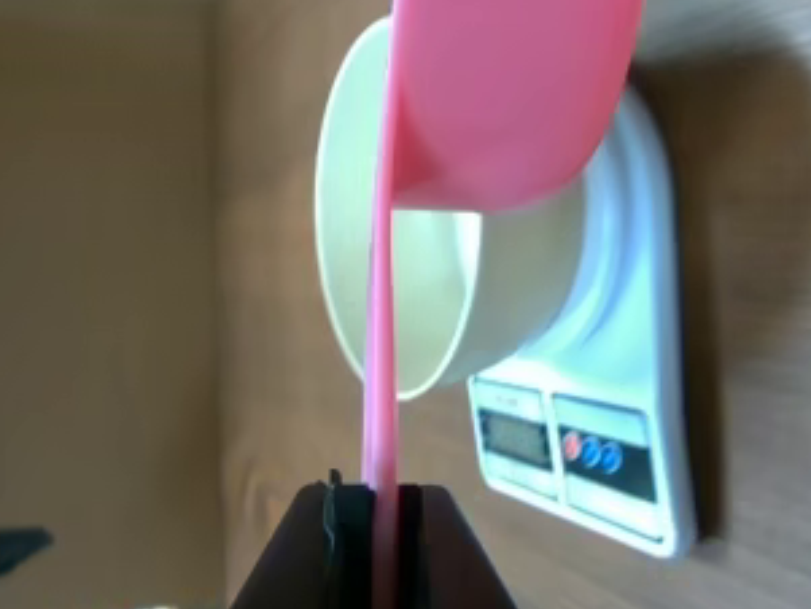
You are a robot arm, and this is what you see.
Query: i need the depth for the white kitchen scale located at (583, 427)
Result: 392 millimeters
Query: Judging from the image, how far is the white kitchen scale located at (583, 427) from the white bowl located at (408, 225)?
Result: 137 millimeters
